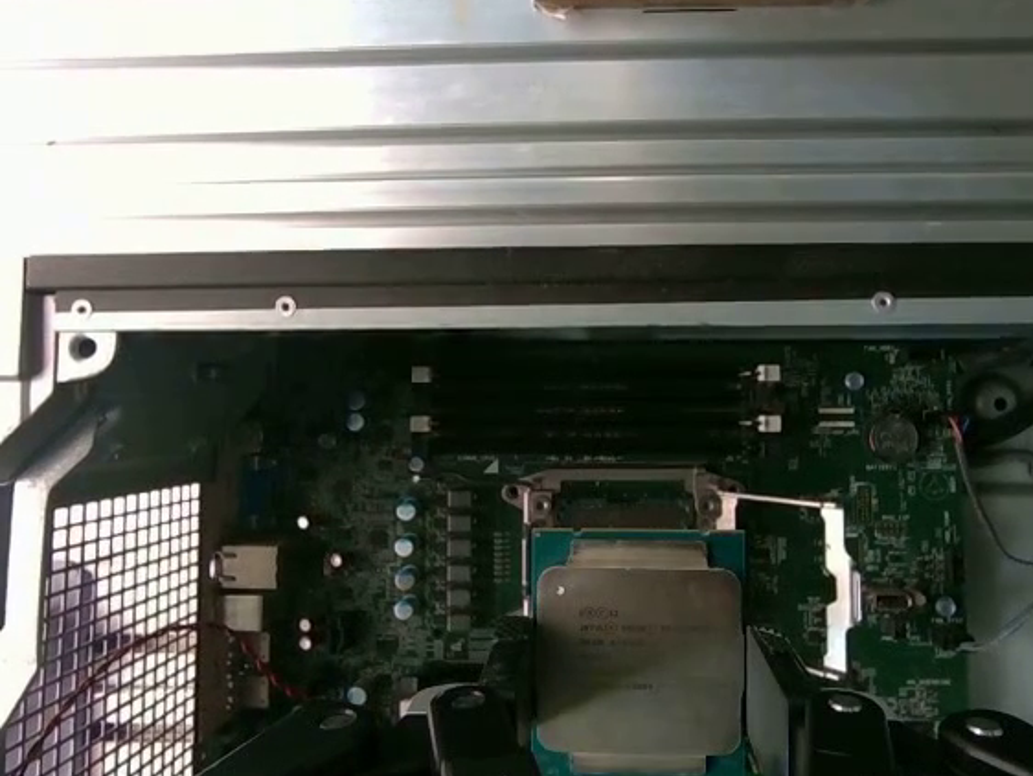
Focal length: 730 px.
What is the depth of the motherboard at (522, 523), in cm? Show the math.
True span ≈ 30.6 cm
Edge pixels: (236, 518), (960, 533)
Span in pixels = √((960 - 236)² + (533 - 518)²) = 724 px
Depth = focal length × true span / span in pixels = 730 × 30.6 / 724 = 30.9 cm
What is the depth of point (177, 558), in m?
0.27
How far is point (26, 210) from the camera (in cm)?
35.4
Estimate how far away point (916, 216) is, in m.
0.34
